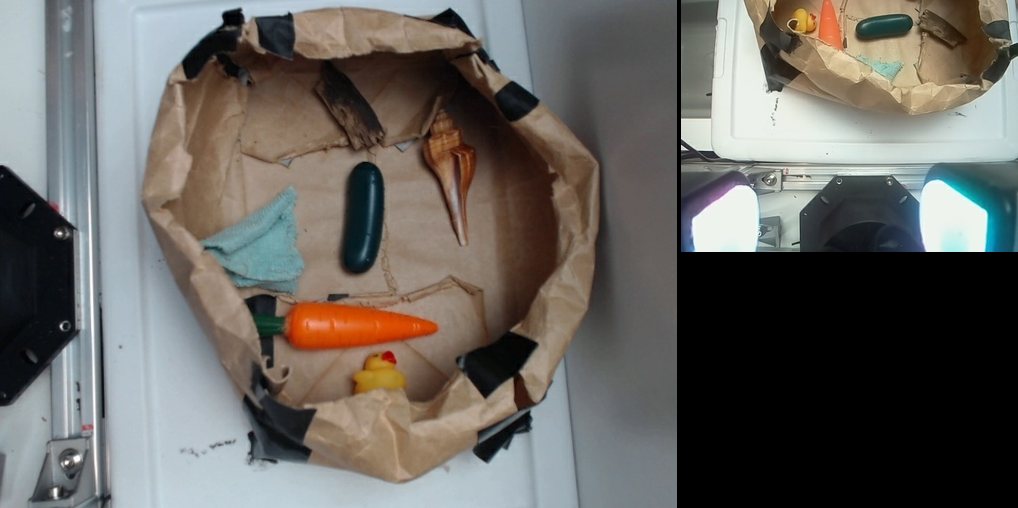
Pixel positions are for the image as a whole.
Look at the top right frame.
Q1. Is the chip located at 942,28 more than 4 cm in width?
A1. nope

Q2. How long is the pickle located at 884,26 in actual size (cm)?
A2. It's 7.3 cm long.

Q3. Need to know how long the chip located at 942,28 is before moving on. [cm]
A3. 6.7 cm end to end.

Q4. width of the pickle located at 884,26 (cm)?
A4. My estimate is 2.9 cm.

